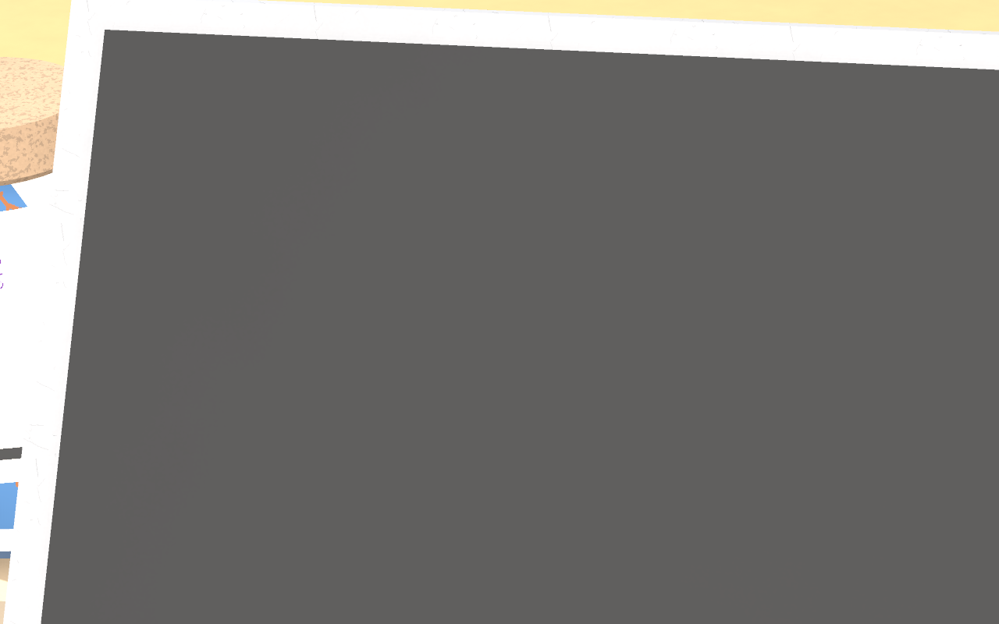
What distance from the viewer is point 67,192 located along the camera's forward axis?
21.77 inches

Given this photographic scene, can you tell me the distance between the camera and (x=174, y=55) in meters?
0.554

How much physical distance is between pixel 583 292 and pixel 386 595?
8.0cm

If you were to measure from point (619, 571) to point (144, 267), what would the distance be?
12.9 centimetres

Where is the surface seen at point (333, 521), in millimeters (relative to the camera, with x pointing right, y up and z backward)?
(-37, -47, -532)

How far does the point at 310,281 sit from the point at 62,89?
0.076m

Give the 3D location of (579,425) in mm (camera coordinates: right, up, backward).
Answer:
(18, -25, -528)

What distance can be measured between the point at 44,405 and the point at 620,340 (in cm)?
13.3

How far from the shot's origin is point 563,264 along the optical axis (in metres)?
0.533

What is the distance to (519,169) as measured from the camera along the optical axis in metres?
0.538

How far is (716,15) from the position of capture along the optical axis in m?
3.086

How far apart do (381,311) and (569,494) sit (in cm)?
5.9

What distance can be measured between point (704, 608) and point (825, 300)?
0.237 ft

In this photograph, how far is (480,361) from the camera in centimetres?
53.3

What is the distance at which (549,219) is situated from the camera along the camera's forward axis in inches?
21.07

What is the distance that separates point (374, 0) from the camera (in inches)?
124.26

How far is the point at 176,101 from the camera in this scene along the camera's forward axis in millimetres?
552

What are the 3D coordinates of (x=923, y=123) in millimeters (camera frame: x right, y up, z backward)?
(93, 41, -526)
